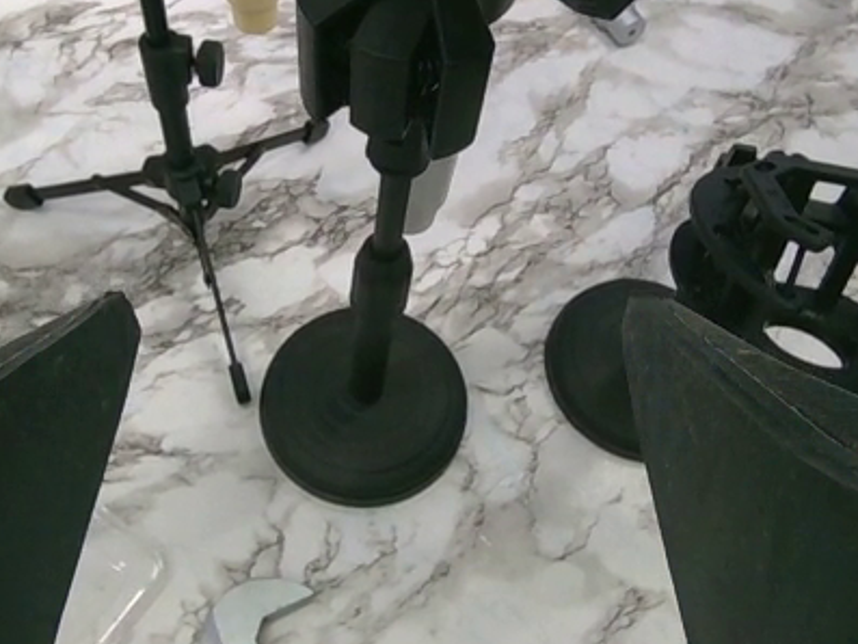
**Hey, is the stand at (364, 394) within 20 cm of your fingertips right now?
[A] Yes
[B] No**
[B] No

